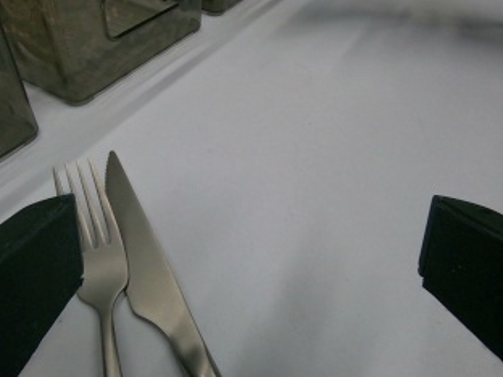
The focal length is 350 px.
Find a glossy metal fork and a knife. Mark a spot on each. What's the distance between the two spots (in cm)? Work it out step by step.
Glossy metal fork: pixel (103, 255), depth ≈ 15.7 cm
Knife: pixel (153, 292), depth ≈ 14.7 cm
Gap in the image plane ≈ 2.8 cm
Depth gap = 15.7 - 14.7 = 1.0 cm
Total distance = √(gap in the image plane² + depth gap²) = √(2.8² + 1.0²) = 3.0 cm
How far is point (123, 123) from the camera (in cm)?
21.9
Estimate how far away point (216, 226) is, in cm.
17.2
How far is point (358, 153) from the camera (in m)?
0.215
